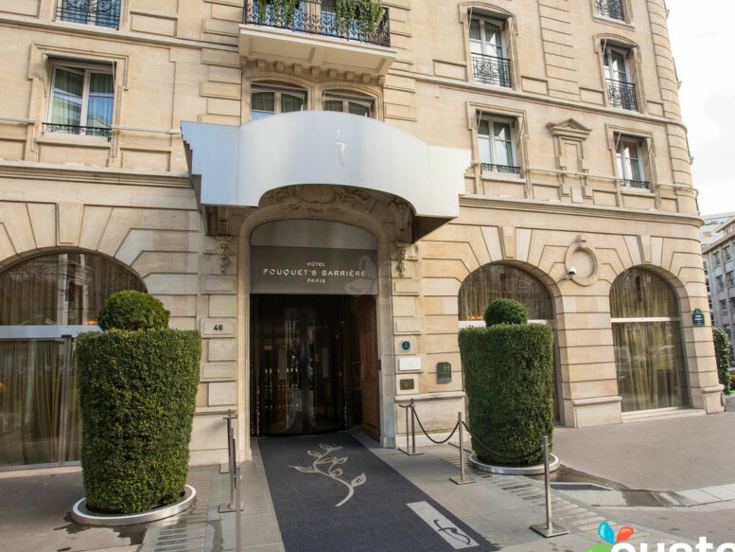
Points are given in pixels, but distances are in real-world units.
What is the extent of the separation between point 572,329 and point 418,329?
4191 millimetres

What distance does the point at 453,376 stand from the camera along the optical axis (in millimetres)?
10237

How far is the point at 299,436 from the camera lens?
10554 millimetres

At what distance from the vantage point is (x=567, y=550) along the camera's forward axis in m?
4.74

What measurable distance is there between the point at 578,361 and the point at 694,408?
13.6 ft

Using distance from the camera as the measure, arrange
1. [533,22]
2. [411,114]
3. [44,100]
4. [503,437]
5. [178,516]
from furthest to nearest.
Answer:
[533,22], [411,114], [44,100], [503,437], [178,516]

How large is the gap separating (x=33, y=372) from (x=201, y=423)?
10.2 feet

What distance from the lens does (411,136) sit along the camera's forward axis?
8.37 metres

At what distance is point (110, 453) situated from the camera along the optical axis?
5.58 m

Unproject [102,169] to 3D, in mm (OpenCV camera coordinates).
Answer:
(-4938, -1990, 8752)

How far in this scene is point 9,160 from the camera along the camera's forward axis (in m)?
8.53

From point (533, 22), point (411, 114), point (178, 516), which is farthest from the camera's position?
point (533, 22)

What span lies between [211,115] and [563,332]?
9.47 m

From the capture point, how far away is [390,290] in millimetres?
10087

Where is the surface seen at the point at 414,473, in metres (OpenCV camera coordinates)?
(0.77, 3.20, 7.50)

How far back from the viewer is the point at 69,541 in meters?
5.12

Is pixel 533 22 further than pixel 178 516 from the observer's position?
Yes

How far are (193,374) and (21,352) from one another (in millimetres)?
4340

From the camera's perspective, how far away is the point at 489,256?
1104cm

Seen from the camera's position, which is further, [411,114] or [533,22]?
[533,22]

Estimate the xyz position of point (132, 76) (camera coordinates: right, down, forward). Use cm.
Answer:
(-470, -400, 942)

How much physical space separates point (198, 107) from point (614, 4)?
13.1m

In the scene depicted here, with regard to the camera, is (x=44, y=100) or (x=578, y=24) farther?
(x=578, y=24)
